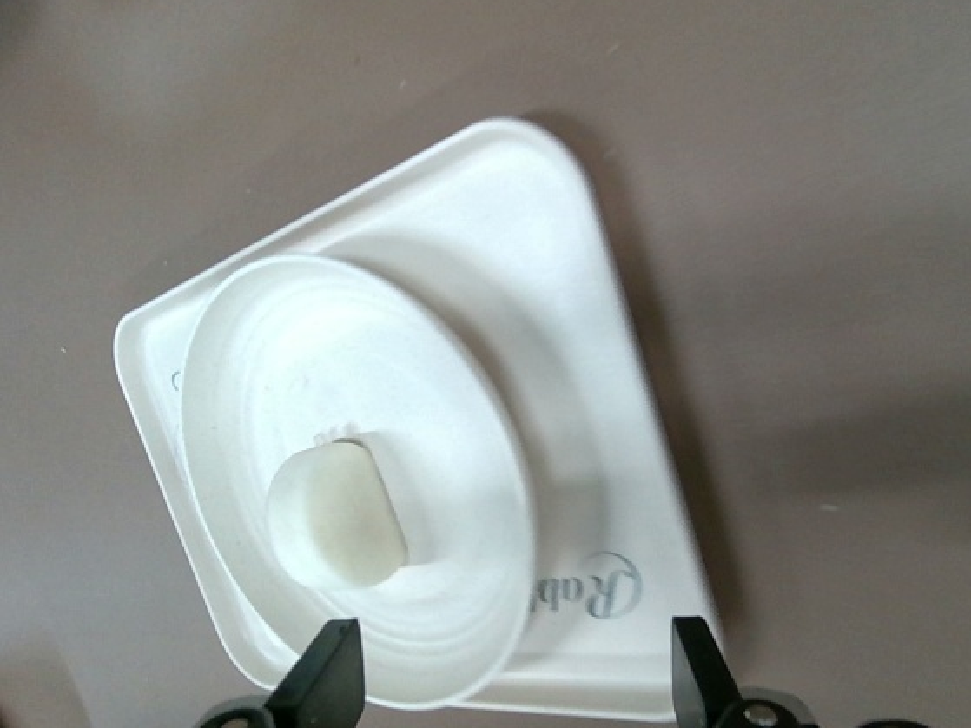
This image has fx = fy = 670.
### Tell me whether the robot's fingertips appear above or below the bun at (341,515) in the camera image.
Below

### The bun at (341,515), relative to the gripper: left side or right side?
Left

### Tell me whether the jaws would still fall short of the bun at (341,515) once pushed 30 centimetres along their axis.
No

